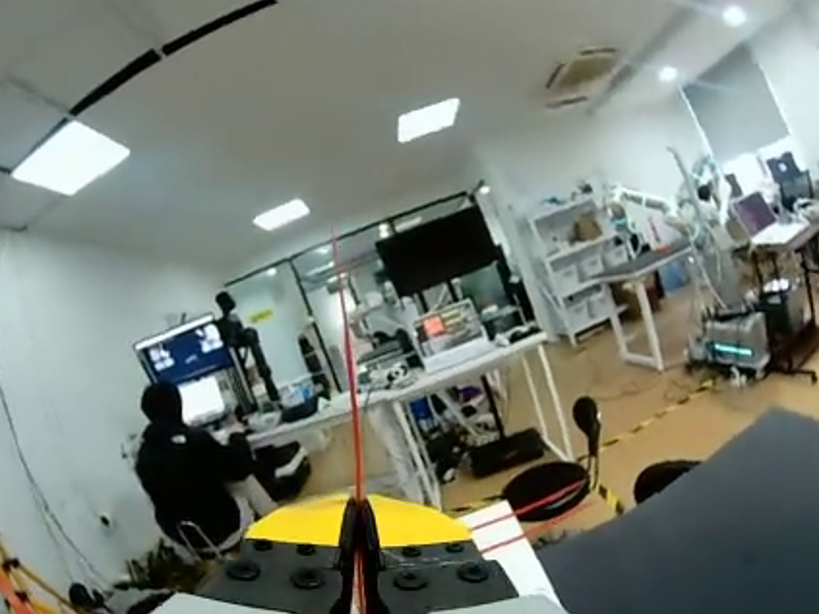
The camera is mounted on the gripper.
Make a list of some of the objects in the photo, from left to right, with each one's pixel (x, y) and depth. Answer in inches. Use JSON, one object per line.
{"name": "ceiling light panel", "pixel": [76, 155], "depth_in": 72.9}
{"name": "computer monitor", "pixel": [184, 353], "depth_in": 92.5}
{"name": "computer monitor", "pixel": [204, 401], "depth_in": 95.1}
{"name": "ceiling light panel", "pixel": [273, 219], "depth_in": 182.9}
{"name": "large black screen", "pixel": [436, 252], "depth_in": 85.0}
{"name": "ceiling light panel", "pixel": [436, 117], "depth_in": 135.3}
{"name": "white desk", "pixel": [463, 372], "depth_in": 68.8}
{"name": "ceiling air conditioner", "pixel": [576, 80], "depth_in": 124.4}
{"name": "white desk", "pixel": [636, 276], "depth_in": 89.2}

